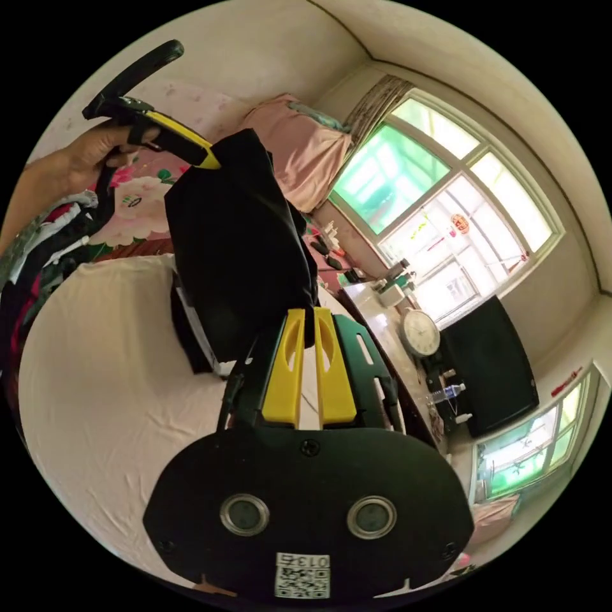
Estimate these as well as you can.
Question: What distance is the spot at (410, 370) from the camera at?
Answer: 92 cm

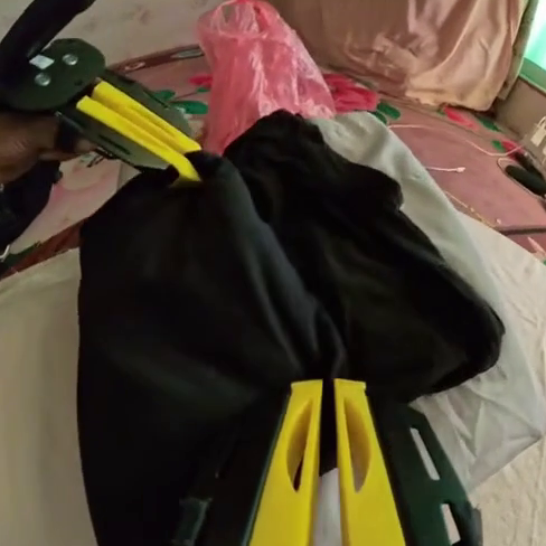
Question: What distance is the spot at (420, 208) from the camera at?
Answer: 23 cm

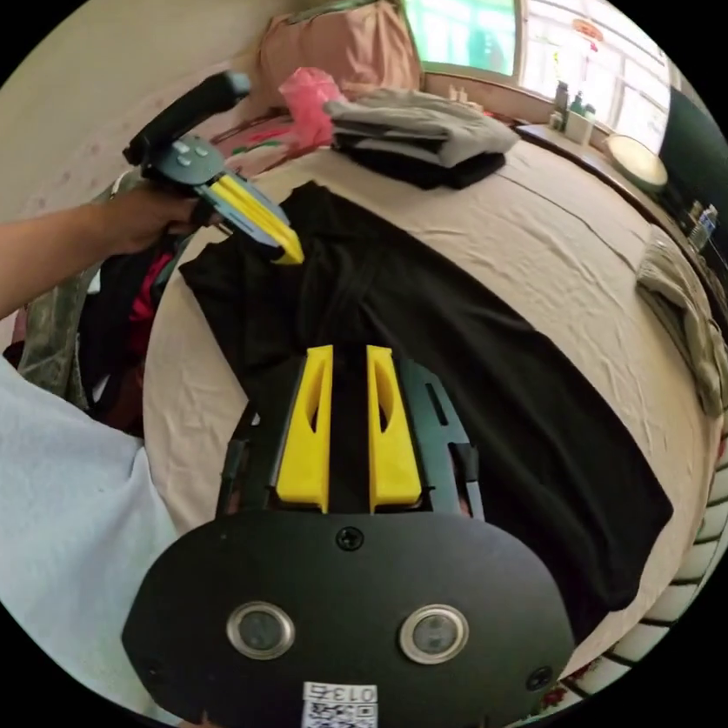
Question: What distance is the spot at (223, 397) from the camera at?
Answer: 23 cm

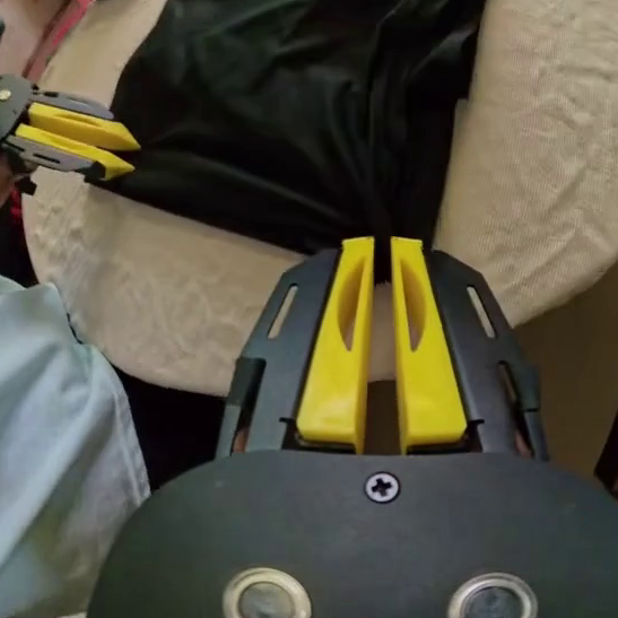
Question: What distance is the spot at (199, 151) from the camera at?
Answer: 24 cm

